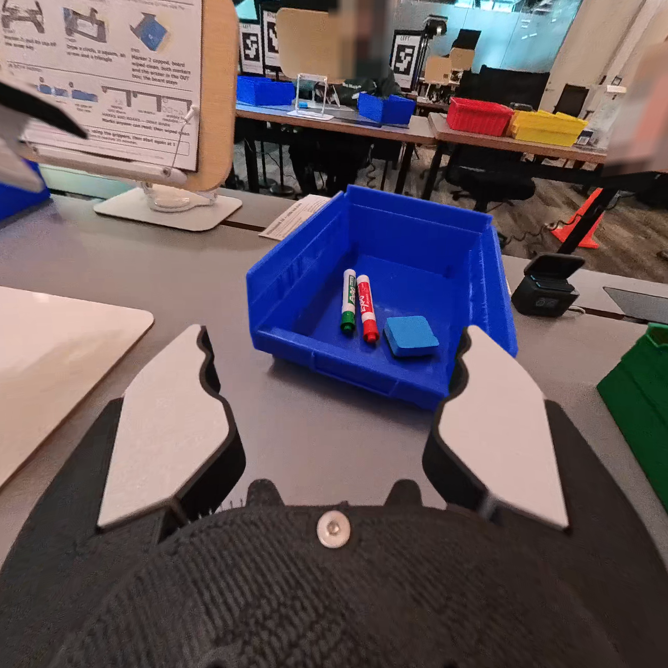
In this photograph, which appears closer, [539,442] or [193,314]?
[539,442]

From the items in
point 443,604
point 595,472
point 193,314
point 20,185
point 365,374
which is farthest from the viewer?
point 193,314

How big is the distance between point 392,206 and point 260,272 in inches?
10.68

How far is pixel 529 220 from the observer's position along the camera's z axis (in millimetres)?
2818

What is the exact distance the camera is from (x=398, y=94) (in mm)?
1901

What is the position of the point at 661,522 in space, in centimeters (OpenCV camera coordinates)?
(30.4, 17.5, 26.1)

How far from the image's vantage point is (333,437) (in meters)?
0.244

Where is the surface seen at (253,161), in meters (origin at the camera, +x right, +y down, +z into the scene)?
(-0.552, -1.179, 1.920)

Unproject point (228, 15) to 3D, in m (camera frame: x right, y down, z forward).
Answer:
(-0.129, -0.390, 0.343)

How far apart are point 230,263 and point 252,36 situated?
272.2 cm

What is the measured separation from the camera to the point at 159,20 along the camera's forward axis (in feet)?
1.147

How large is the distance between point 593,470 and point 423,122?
2.214 metres

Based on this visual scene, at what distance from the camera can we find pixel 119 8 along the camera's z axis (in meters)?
0.350

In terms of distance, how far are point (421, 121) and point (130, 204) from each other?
75.33 inches

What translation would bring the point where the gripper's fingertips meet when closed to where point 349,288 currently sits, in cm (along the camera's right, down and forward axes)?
(2.0, -5.3, 22.8)

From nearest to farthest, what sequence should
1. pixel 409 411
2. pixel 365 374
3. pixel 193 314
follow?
pixel 365 374, pixel 409 411, pixel 193 314

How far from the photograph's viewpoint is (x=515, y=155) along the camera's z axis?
1.480 metres

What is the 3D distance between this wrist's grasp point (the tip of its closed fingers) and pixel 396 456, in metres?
0.155

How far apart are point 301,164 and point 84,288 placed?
6.109 ft

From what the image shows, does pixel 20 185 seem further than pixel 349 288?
No

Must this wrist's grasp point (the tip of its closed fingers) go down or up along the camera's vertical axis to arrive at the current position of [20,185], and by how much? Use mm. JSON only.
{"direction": "up", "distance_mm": 71}

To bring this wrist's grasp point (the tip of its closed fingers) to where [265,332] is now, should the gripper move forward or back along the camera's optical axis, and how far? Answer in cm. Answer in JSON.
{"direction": "forward", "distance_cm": 11.3}

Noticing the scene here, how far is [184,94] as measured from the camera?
37.0 centimetres

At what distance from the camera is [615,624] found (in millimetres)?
43

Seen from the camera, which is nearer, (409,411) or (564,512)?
(564,512)

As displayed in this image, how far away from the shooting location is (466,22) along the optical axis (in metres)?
4.985

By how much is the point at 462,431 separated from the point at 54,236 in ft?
2.004
